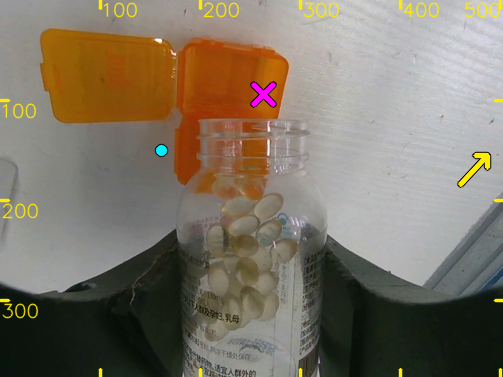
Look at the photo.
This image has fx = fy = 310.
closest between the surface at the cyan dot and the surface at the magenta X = surface at the magenta X
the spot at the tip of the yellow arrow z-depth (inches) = 7
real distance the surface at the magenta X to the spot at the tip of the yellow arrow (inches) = 5
